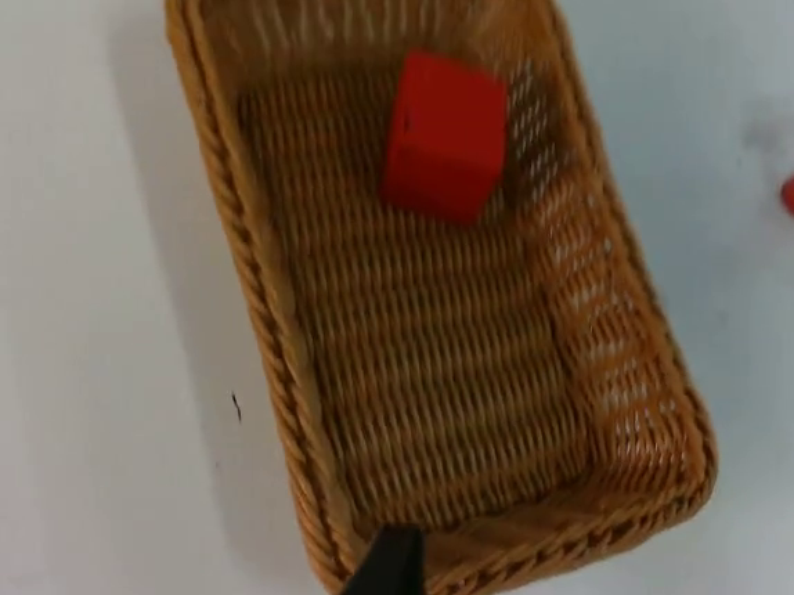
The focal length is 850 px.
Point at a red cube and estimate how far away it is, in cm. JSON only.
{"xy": [444, 166], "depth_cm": 38.7}
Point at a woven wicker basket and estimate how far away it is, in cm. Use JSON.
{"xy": [480, 386], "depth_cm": 41.4}
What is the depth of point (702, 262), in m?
0.481
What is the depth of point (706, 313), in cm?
47.2
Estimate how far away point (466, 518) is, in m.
0.394
